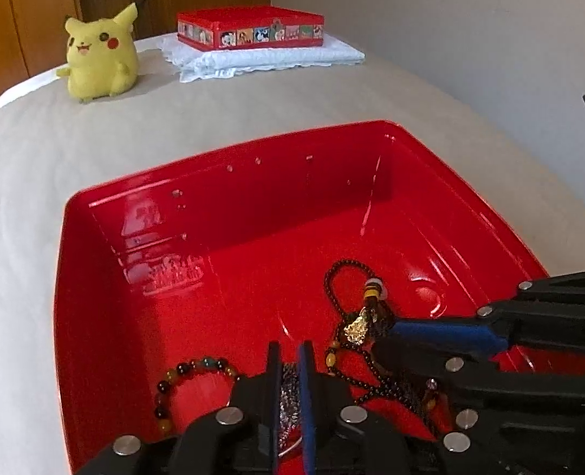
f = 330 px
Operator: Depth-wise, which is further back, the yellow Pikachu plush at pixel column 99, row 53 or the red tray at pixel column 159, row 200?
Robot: the yellow Pikachu plush
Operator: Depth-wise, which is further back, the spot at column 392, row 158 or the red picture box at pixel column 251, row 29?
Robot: the red picture box at pixel column 251, row 29
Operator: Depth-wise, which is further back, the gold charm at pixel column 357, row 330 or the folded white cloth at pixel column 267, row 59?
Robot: the folded white cloth
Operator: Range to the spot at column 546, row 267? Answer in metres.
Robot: 0.244 m
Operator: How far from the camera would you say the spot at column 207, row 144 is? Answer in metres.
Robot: 0.345 m
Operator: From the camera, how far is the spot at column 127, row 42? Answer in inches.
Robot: 16.7 in
